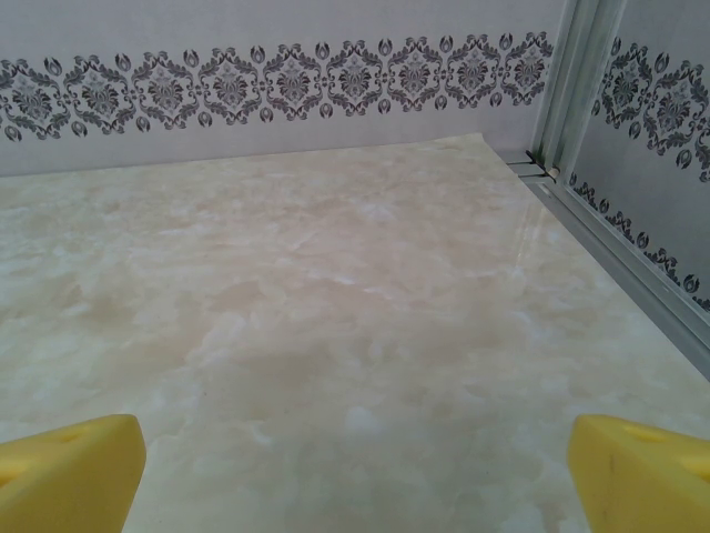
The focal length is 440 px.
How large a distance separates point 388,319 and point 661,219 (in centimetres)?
30.0

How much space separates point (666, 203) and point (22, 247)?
54.7cm

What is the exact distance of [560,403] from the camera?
0.220 meters

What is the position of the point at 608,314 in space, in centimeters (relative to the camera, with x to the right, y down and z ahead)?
(15.7, 2.7, 26.8)

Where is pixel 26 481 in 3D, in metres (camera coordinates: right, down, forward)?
(-0.049, 0.031, 0.064)

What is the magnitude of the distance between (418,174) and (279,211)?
142mm

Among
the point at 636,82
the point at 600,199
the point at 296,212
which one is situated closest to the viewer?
the point at 296,212

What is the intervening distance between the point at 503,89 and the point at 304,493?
478mm

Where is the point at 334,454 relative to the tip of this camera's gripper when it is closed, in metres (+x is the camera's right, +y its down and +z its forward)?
(-0.010, 0.049, 0.106)

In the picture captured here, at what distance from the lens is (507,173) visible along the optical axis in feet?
1.373

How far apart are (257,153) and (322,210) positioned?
0.555ft

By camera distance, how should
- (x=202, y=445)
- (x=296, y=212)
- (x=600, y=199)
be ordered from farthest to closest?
(x=600, y=199) > (x=296, y=212) > (x=202, y=445)

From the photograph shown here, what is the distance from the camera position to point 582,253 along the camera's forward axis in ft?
1.033

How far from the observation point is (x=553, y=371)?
0.236 metres

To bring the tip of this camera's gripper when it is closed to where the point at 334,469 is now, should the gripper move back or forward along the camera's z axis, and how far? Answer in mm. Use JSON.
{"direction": "forward", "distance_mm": 101}

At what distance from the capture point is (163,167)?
0.456 meters

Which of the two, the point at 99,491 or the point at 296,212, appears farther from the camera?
the point at 296,212

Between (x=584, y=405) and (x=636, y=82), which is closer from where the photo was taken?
(x=584, y=405)

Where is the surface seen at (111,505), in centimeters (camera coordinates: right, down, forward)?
(-4.7, 4.5, 8.3)

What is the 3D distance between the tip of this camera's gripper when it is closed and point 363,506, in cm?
10.9

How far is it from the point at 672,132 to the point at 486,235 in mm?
202

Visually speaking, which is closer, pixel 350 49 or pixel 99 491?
pixel 99 491

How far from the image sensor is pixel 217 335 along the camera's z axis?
10.38 inches

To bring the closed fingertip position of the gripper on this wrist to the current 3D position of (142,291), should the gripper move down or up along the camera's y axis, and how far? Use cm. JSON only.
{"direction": "up", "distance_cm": 2.1}

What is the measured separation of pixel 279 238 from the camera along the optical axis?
344 millimetres

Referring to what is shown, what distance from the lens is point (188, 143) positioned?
0.483 metres

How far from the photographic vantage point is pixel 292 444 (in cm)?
20.8
